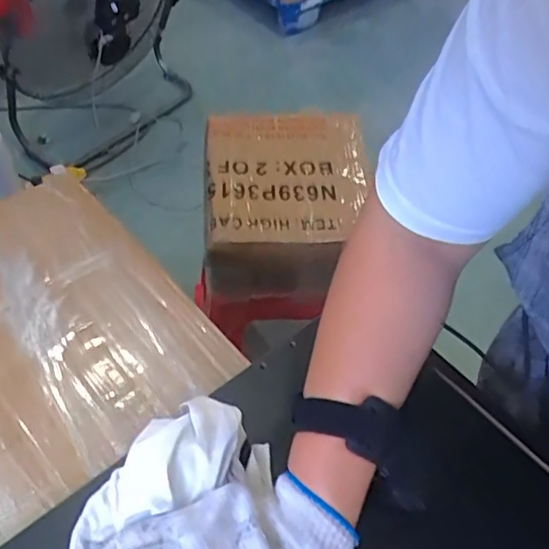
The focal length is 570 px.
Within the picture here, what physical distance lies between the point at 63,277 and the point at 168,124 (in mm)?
1598

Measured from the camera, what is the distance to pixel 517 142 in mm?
280

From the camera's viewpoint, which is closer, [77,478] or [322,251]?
[77,478]

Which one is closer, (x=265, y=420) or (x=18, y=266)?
(x=265, y=420)

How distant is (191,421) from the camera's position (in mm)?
382

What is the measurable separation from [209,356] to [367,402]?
169mm

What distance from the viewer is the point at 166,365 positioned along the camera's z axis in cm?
47.4

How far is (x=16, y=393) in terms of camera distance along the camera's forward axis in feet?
1.468

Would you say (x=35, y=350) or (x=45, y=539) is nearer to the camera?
(x=45, y=539)

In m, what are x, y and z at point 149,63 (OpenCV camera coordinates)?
(-0.437, -0.740, 2.015)

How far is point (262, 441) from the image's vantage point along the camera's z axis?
0.417 meters

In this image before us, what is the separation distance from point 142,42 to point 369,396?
73.65 inches

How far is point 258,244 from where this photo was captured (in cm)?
84.7

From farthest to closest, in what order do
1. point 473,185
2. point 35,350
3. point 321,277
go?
point 321,277
point 35,350
point 473,185

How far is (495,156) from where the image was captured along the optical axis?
29.0 centimetres

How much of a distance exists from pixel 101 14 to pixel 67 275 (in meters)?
1.214

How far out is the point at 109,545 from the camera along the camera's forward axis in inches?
13.52

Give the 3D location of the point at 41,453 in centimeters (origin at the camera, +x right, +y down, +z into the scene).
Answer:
(-16.9, 13.0, 41.7)

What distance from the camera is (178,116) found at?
209.0 centimetres

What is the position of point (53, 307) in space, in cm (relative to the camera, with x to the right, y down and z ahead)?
(-19.0, 2.8, 49.6)

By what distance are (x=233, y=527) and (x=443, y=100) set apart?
264 mm

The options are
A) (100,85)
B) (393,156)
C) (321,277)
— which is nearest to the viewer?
(393,156)

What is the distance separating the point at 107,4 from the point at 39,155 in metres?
0.754
